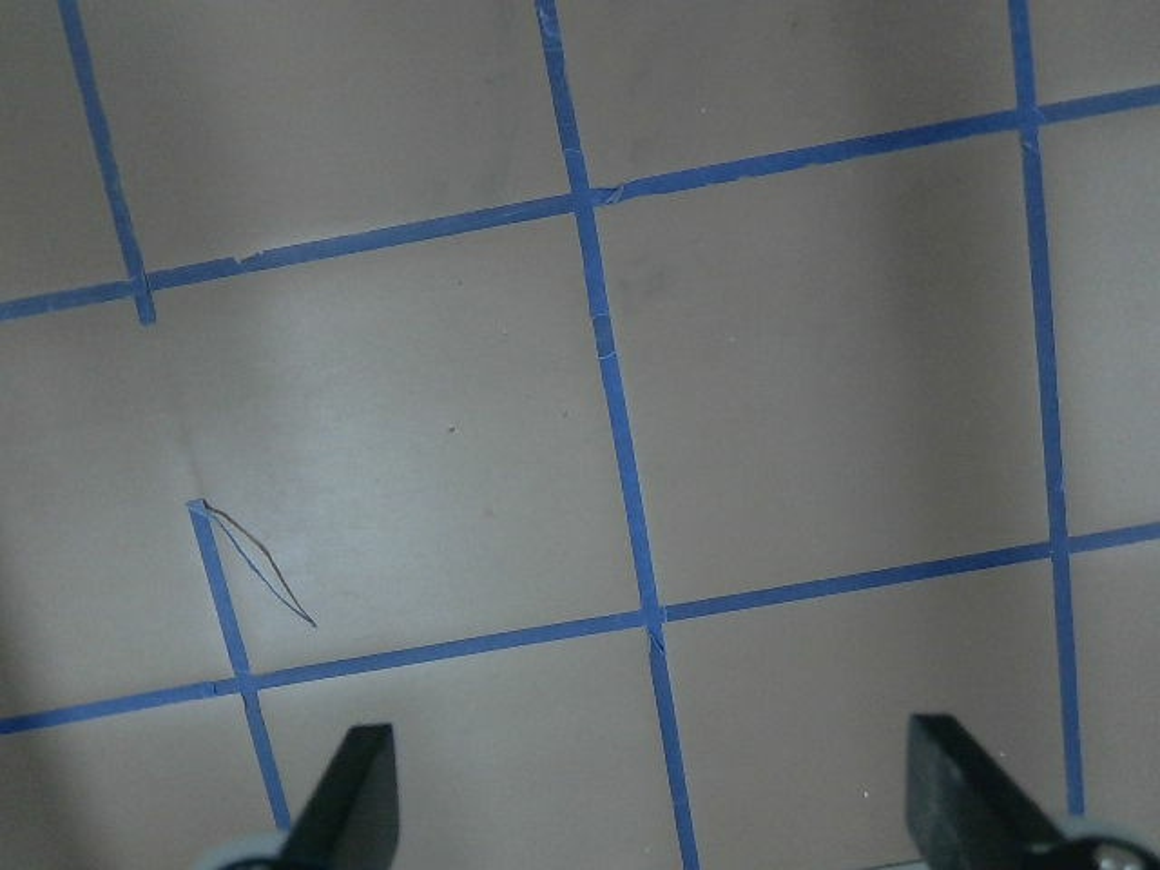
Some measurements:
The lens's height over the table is 47 cm.
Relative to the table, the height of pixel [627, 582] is 0 cm.
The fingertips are 32 cm off the table.
